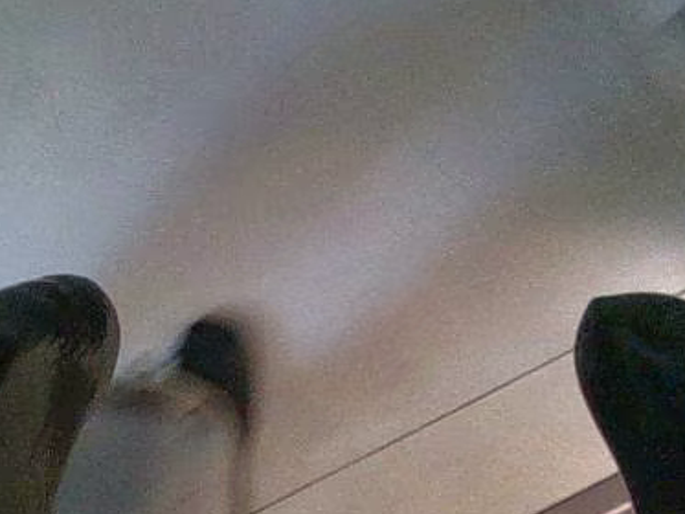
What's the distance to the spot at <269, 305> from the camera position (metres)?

0.578

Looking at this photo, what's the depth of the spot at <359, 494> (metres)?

0.602

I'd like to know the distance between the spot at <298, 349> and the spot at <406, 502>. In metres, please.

0.155

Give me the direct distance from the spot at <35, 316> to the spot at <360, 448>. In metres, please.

0.534

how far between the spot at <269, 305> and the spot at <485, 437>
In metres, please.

0.205

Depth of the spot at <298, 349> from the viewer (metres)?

0.582

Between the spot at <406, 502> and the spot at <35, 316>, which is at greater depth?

spot at <406, 502>

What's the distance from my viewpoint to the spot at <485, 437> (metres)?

0.611

